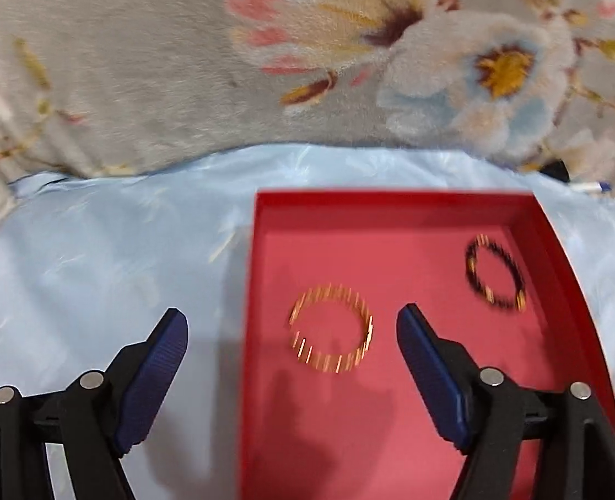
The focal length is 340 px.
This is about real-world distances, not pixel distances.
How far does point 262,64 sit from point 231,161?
0.116 meters

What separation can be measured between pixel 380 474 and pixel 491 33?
35.2 cm

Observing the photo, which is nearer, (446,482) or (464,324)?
(446,482)

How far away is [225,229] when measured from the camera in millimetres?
292

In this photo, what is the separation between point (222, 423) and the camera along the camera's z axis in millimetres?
192

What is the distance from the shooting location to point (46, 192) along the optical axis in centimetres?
32.3

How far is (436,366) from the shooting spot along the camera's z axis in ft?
0.282

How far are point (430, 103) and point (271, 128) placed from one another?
0.164 meters

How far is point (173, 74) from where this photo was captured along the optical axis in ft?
0.867

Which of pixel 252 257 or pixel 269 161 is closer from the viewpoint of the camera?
pixel 252 257

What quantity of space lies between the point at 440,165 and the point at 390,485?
298 millimetres

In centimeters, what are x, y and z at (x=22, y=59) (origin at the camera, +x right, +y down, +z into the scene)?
(-29.4, -18.8, 21.2)

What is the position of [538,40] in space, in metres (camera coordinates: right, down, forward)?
(0.224, -0.189, 0.219)

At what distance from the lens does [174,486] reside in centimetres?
16.0

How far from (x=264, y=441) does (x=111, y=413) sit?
0.468 feet

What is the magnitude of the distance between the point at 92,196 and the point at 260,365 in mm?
265

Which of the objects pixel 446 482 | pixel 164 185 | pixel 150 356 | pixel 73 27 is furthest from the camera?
pixel 164 185

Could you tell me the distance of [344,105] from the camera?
30.6 centimetres

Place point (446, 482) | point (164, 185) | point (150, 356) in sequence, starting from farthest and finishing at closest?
point (164, 185)
point (446, 482)
point (150, 356)

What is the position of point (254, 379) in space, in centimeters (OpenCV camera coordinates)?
(-3.2, 8.1, 19.8)

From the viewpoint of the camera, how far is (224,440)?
18.5 centimetres

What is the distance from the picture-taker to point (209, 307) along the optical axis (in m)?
0.245

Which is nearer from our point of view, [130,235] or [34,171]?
[130,235]
